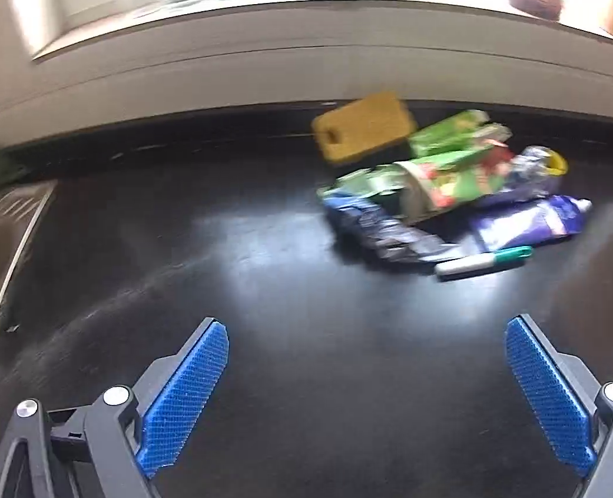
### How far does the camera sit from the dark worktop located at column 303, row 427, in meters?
I'd estimate 0.243 meters.

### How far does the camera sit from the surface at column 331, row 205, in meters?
I'd estimate 0.316 meters.

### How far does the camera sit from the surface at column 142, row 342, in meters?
I'd estimate 0.292 meters.

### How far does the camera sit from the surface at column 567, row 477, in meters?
I'd estimate 0.183 meters.

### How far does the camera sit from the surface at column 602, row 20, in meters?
I'd estimate 0.297 meters.

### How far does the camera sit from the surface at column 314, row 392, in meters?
I'd estimate 0.259 meters.

